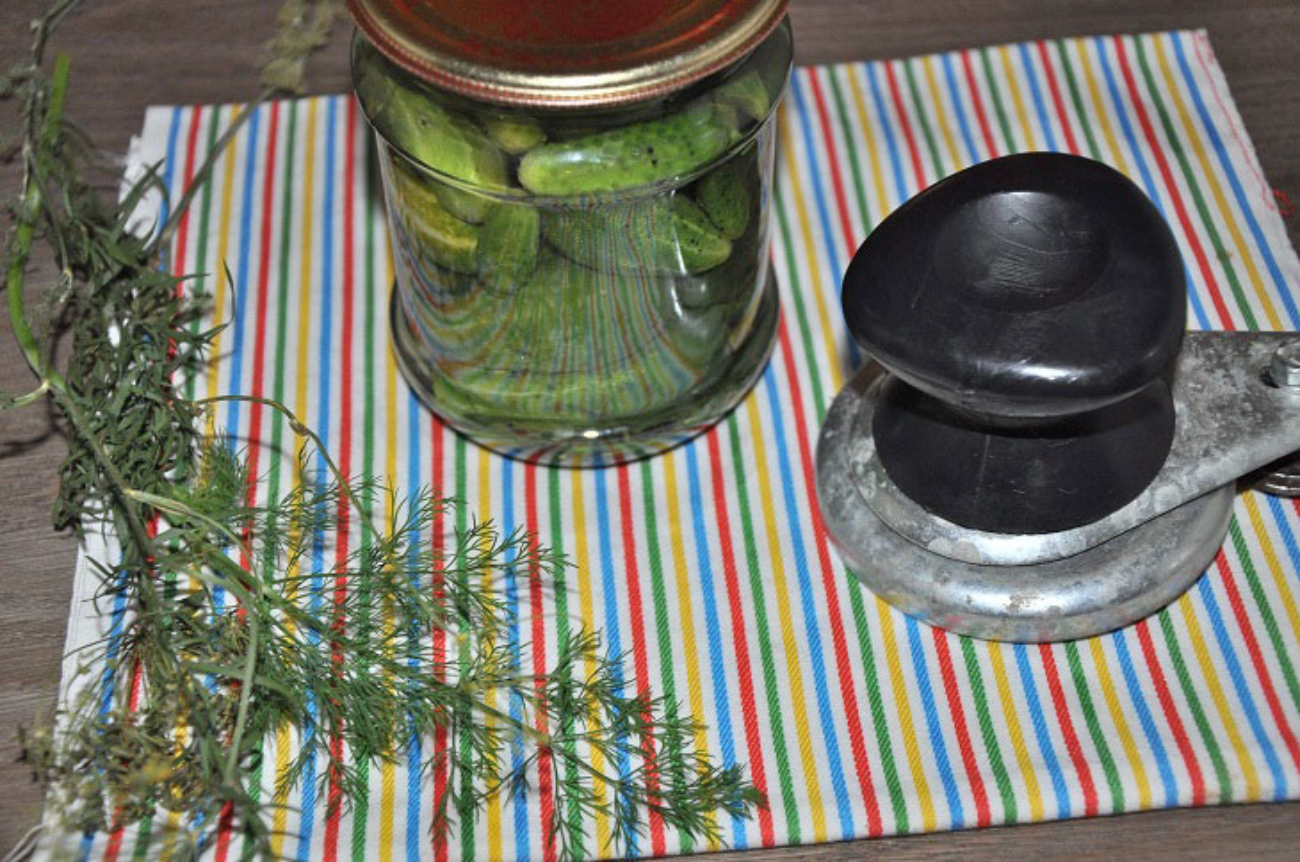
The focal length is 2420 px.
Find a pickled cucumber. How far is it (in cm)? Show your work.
Pixel: (627, 154)
Edge pixels: (520, 178), (729, 130)
Span in pixels = √((729 - 520)² + (178 - 130)²) = 214 px
True span ≈ 4.6 cm
Depth = focal length · true span / span in pixels = 2420 · 4.6 / 214 = 52.0 cm
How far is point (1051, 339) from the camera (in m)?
0.492
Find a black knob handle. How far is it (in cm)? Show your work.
Pixel: (1021, 342)
Edge pixels: (1017, 531), (1028, 154)
Span in pixels = √((1028 - 1017)² + (531 - 154)²) = 377 px
True span ≈ 7.9 cm
Depth = focal length · true span / span in pixels = 2420 · 7.9 / 377 = 50.7 cm
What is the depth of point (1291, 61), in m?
0.684
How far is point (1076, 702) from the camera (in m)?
0.546
